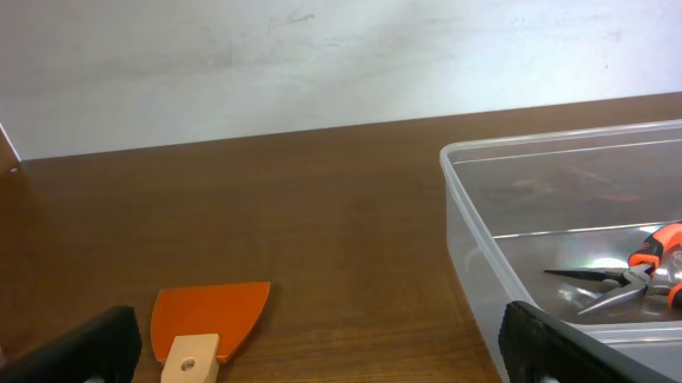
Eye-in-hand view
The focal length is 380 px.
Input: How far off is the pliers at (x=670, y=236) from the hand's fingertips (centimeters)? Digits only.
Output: 35.3
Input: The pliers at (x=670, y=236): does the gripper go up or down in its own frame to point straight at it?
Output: down
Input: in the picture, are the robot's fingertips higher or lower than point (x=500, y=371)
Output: higher
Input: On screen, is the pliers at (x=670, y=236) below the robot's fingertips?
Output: no
